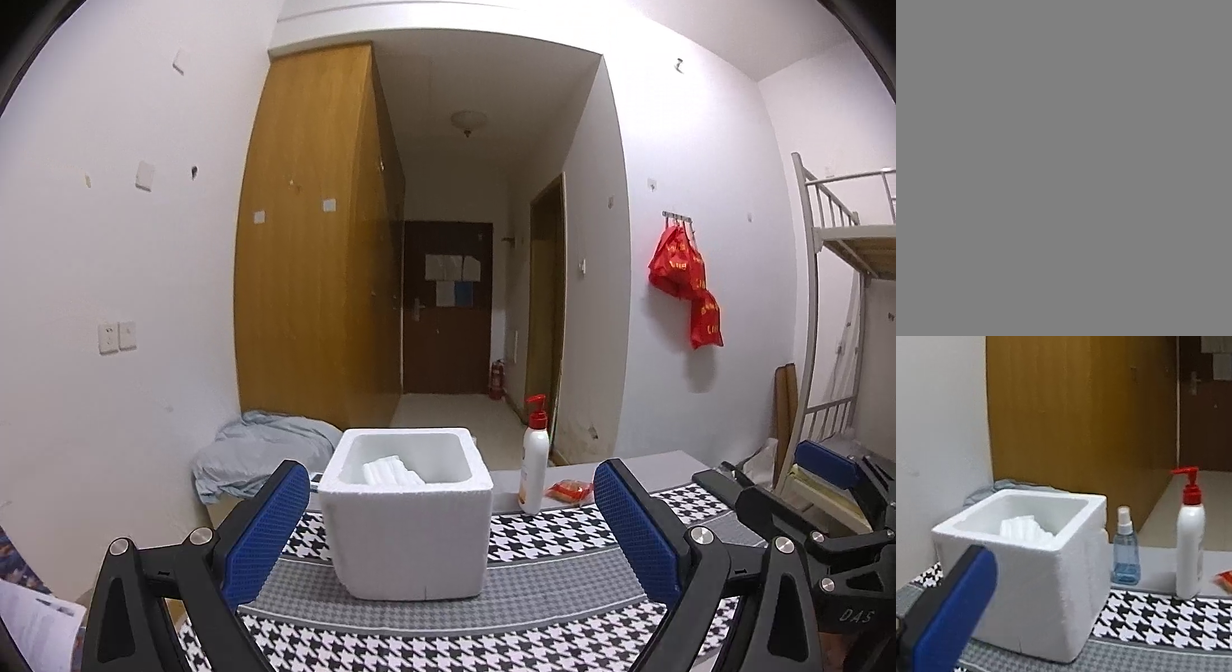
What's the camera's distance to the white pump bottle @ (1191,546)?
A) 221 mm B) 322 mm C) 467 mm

C

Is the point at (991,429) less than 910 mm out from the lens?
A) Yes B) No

B

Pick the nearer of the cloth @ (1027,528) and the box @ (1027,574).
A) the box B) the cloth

A

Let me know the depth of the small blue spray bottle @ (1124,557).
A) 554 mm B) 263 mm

A

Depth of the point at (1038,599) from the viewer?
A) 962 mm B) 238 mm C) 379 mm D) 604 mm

C

